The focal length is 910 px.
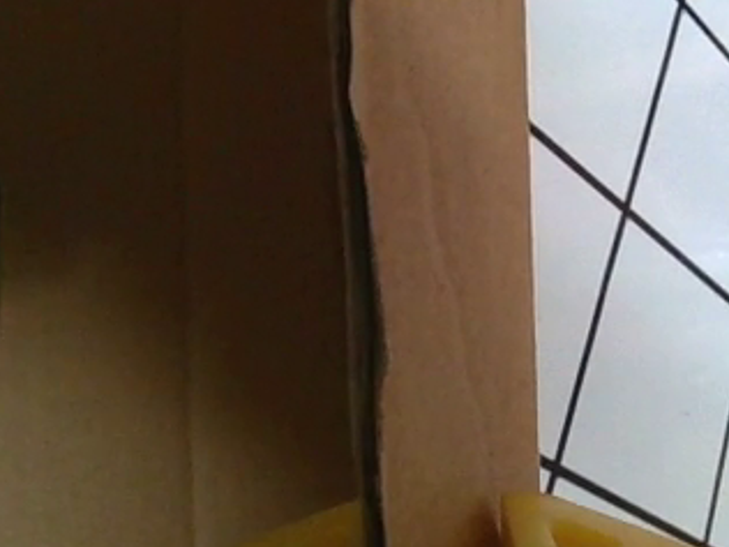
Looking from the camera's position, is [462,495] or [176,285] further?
[176,285]

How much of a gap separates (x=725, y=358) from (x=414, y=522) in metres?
0.339

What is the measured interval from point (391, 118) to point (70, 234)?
14.9cm

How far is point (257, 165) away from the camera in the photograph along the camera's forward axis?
0.238 meters

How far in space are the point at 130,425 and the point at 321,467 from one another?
55 millimetres

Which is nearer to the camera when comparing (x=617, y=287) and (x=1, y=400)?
(x=1, y=400)

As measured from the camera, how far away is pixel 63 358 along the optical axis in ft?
0.683

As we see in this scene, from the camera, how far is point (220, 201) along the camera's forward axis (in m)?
0.231

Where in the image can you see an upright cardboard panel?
[430,100]

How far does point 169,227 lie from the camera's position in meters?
0.223

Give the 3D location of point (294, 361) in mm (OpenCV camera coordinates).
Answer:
(-18, 23, 244)

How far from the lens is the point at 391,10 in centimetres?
7.8

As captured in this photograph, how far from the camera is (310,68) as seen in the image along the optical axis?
0.247 meters

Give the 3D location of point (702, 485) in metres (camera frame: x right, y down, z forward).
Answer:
(0.136, 0.085, 0.365)

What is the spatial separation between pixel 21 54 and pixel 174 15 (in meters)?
0.039

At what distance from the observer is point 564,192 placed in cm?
31.6

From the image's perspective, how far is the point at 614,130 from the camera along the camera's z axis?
1.098 feet
